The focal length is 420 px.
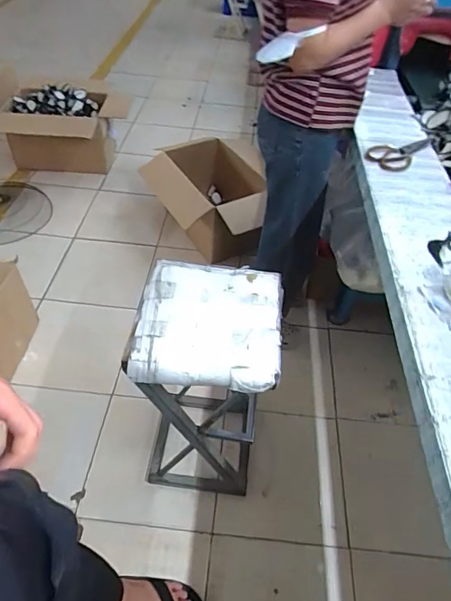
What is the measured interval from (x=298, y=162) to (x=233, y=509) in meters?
1.033

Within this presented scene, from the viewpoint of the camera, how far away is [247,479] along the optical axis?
1.360 metres

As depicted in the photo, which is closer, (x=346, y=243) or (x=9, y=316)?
(x=346, y=243)

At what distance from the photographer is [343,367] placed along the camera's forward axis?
166.4cm

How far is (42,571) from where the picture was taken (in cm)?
37.8

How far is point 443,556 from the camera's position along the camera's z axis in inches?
48.27

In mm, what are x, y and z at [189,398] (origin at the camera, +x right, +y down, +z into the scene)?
(-124, 342, 1471)

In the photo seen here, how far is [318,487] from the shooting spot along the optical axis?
4.483ft

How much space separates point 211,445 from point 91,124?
6.253ft

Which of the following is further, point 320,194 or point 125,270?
point 125,270

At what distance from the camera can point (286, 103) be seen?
106.9 centimetres

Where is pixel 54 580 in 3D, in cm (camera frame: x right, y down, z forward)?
(-15.2, 24.8, 37.4)

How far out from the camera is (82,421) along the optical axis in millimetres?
1455

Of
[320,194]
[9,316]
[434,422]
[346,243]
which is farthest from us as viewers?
[9,316]

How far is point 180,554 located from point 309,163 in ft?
3.733

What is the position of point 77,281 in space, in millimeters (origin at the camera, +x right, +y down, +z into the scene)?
(-745, -94, 2119)

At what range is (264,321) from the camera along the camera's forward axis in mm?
889

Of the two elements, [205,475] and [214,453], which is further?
[205,475]

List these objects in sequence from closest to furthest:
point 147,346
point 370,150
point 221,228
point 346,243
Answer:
point 147,346 < point 370,150 < point 346,243 < point 221,228

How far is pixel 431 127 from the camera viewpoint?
117.9 cm

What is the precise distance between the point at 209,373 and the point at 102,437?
2.633ft

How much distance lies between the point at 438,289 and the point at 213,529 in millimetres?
946

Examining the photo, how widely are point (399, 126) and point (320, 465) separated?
107.8 cm
